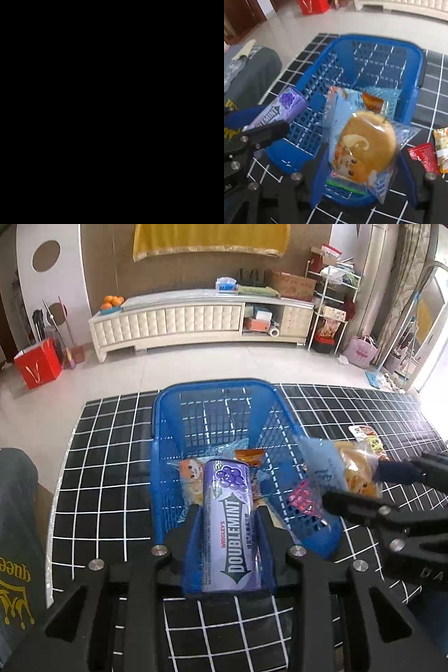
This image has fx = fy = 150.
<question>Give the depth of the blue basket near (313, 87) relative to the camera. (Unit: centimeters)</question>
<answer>26.2 cm.</answer>
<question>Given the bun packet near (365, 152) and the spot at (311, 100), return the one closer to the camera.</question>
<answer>The bun packet near (365, 152).</answer>
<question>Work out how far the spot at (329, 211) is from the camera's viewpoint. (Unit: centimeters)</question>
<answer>24.0 cm.</answer>
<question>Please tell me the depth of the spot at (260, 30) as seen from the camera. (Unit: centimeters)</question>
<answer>203.6 cm.</answer>
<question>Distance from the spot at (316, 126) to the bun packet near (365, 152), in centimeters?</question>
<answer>20.5 cm.</answer>
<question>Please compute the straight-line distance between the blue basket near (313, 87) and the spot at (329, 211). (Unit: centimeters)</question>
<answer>22.6 cm.</answer>
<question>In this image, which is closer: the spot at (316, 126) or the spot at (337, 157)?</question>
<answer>The spot at (337, 157).</answer>
